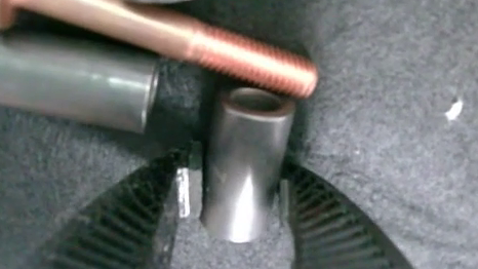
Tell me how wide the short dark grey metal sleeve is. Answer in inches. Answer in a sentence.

The physical width of the short dark grey metal sleeve comes out to 0.8 inches.

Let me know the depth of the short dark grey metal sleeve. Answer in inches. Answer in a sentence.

The range from the camera to the short dark grey metal sleeve is 4.6 inches.

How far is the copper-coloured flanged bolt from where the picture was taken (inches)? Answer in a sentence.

The z-distance from the camera to the copper-coloured flanged bolt is 4.7 inches.

